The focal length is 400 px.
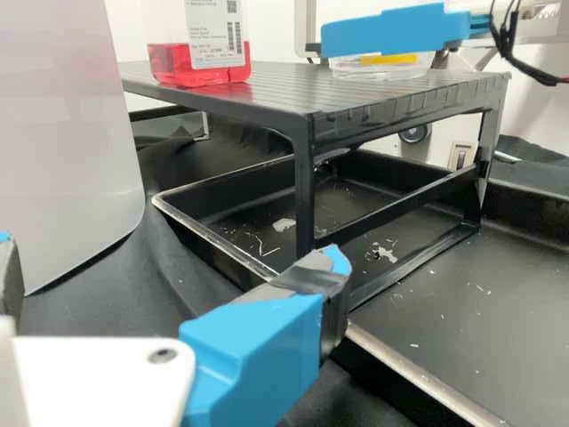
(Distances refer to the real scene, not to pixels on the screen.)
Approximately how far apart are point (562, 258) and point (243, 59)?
333mm

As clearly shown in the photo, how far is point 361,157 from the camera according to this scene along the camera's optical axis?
52.6 centimetres

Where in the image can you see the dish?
(382,64)

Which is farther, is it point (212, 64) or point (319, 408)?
point (212, 64)

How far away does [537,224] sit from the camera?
38.8 cm

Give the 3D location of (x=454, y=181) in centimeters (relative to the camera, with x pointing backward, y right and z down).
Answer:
(-36.0, 15.5, -3.0)

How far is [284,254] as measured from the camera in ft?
1.24

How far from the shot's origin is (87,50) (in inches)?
12.98

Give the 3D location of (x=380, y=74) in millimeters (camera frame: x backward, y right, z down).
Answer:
(-337, 83, -118)

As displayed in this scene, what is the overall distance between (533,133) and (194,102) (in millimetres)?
585

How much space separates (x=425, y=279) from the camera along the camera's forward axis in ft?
1.10

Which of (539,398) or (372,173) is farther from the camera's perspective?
(372,173)

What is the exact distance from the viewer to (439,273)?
0.34 meters

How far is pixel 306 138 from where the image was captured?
0.22 metres

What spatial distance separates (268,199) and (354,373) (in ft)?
0.93

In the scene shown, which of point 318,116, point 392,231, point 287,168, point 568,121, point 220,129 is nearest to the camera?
point 318,116

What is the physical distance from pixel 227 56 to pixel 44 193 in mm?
186

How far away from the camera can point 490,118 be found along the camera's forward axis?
37.0cm
